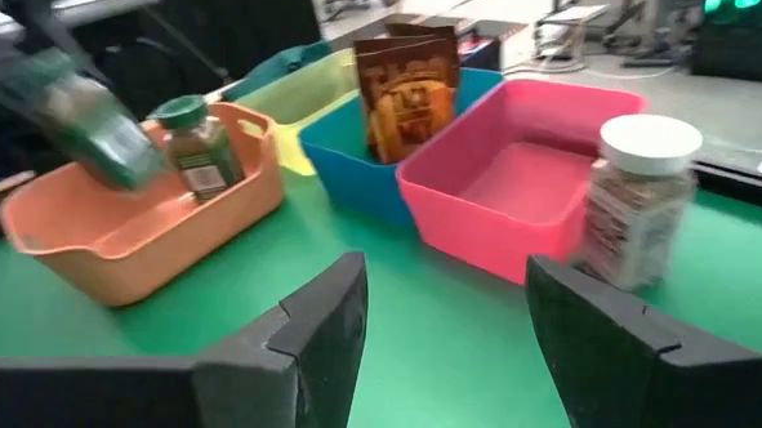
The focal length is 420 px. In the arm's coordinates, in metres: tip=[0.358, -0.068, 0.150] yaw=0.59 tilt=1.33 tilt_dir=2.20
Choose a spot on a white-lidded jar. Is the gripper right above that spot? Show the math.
White-lidded jar: at (644, 183)
Where the gripper would land: below the picture
Gap right in the picture ≈ 0.103 m
Gap up in the picture ≈ 0.108 m
Picture right, in the arm's axes = (cos(yaw), sin(yaw)) = (cos(0.59), sin(0.59)) = (0.831, 0.556)
Picture up, in the arm's axes = (-sin(yaw), cos(yaw)) = (-0.556, 0.831)
Move = gap right × picture right + gap up × picture up = 0.103 × (0.831, 0.556) + 0.108 × (-0.556, 0.831) = (0.026, 0.147) m
Goal = tip + move = (0.358, -0.068) + (0.026, 0.147) = (0.384, 0.079) m
Distance to move = √(0.026² + 0.147²) = 0.149 m
Lined up (within 0.02 m)? 0.149 ≥ 0.02, so no
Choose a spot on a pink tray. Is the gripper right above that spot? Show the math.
Pink tray: at (495, 178)
Where the gripper would land: below the picture
Gap right in the picture ≈ 0.042 m
Gap up in the picture ≈ 0.253 m
Picture right, in the arm's axes = (cos(yaw), sin(yaw)) = (cos(0.59), sin(0.59)) = (0.831, 0.556)
Picture up, in the arm's axes = (-sin(yaw), cos(yaw)) = (-0.556, 0.831)
Move = gap right × picture right + gap up × picture up = 0.042 × (0.831, 0.556) + 0.253 × (-0.556, 0.831) = (-0.106, 0.234) m
Goal = tip + move = (0.358, -0.068) + (-0.106, 0.234) = (0.252, 0.166) m
Distance to move = √((-0.106)² + 0.234²) = 0.257 m
Lined up (within 0.02 m)? 0.257 ≥ 0.02, so no
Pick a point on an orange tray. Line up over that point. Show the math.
Orange tray: at (116, 240)
Where the gripper would land: below the picture
Gap right in the picture ≈ -0.328 m
Gap up in the picture ≈ 0.232 m
Picture right, in the arm's axes = (cos(yaw), sin(yaw)) = (cos(0.59), sin(0.59)) = (0.831, 0.556)
Picture up, in the arm's axes = (-sin(yaw), cos(yaw)) = (-0.556, 0.831)
Move = gap right × picture right + gap up × picture up = -0.328 × (0.831, 0.556) + 0.232 × (-0.556, 0.831) = (-0.402, 0.010) m
Goal = tip + move = (0.358, -0.068) + (-0.402, 0.010) = (-0.044, -0.058) m
Distance to move = √((-0.402)² + 0.010²) = 0.402 m
Already lined up (within 0.02 m)? 0.402 ≥ 0.02, so no
